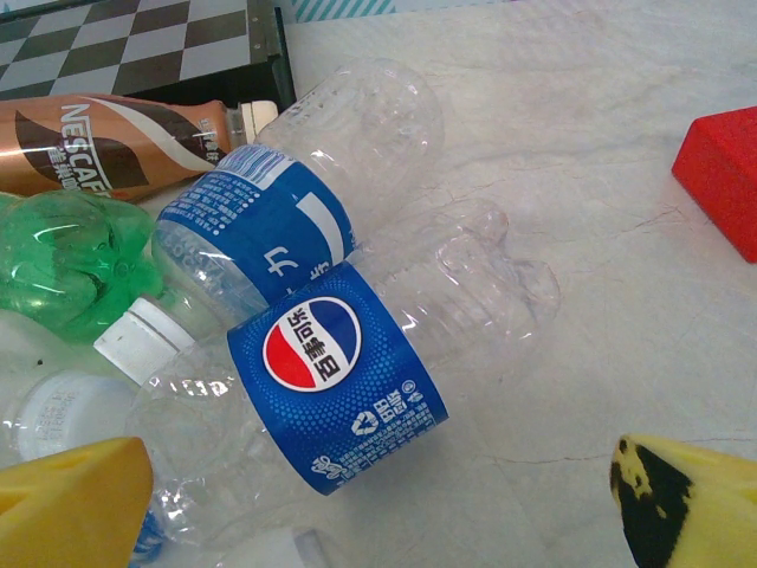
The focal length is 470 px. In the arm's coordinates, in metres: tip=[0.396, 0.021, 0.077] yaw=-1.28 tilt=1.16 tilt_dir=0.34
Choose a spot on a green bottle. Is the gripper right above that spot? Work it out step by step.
Green bottle: pixel (60, 260)
Going straight down, the gripper lands at: (403, 533)
Error right in the picture ≈ -0.118 m
Error up in the picture ≈ 0.082 m
Picture right, in the arm's axes = (cos(yaw), sin(yaw)) = (cos(-1.28), sin(-1.28)) = (0.287, -0.958)
Picture up, in the arm's axes = (-sin(yaw), cos(yaw)) = (0.958, 0.287)
Move = error right * picture right + error up * picture up = -0.118 * (0.287, -0.958) + 0.082 * (0.958, 0.287) = (0.045, 0.137) m
Goal = tip + move = (0.396, 0.021) + (0.045, 0.137) = (0.441, 0.158) m
Distance to move = sqrt(0.045^2 + 0.137^2) = 0.144 m
Lined up (within 0.02 m)? 0.144 >= 0.02, so no
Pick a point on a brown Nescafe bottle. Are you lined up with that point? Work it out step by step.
Brown Nescafe bottle: pixel (118, 142)
Going straight down, the gripper lands at: (403, 533)
Error right in the picture ≈ -0.124 m
Error up in the picture ≈ 0.160 m
Picture right, in the arm's axes = (cos(yaw), sin(yaw)) = (cos(-1.28), sin(-1.28)) = (0.287, -0.958)
Picture up, in the arm's axes = (-sin(yaw), cos(yaw)) = (0.958, 0.287)
Move = error right * picture right + error up * picture up = -0.124 * (0.287, -0.958) + 0.160 * (0.958, 0.287) = (0.118, 0.165) m
Goal = tip + move = (0.396, 0.021) + (0.118, 0.165) = (0.514, 0.186) m
Distance to move = sqrt(0.118^2 + 0.165^2) = 0.203 m
Lined up (within 0.02 m)? 0.203 >= 0.02, so no
